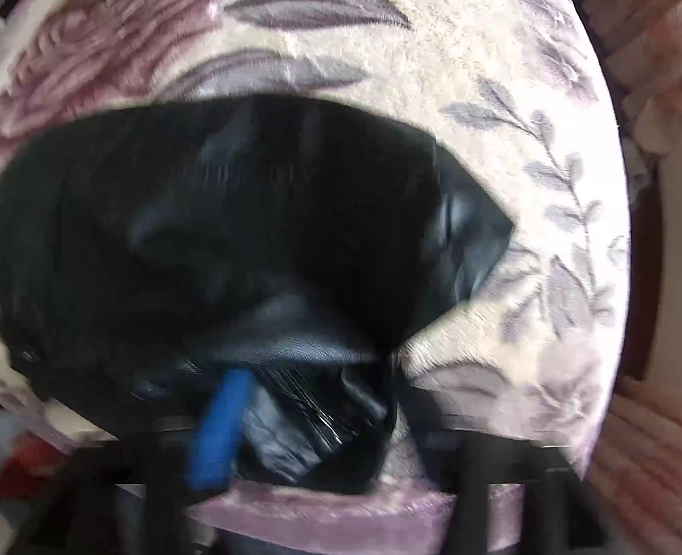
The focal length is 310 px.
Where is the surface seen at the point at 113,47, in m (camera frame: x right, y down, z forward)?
(-0.259, -0.274, 0.227)

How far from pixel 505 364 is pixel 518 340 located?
23 mm

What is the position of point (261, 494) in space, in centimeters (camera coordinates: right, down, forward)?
(-7.3, 20.8, 24.8)

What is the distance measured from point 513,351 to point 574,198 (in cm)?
16.0

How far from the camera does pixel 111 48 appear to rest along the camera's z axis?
226mm

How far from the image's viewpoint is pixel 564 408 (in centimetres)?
24.8

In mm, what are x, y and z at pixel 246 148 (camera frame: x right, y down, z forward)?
(-68, -96, 216)

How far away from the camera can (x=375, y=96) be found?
23.5cm

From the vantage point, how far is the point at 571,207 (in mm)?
242

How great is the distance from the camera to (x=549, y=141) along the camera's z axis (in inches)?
9.39

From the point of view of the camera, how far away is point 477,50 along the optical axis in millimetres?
234

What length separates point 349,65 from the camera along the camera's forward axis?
0.233m

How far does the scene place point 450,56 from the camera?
234 millimetres

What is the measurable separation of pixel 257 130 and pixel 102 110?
19.6 centimetres

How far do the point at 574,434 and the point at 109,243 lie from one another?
493 millimetres

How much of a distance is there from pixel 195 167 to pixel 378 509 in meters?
0.343

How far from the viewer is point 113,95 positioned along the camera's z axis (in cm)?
23.0

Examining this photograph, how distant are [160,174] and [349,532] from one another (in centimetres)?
37.6
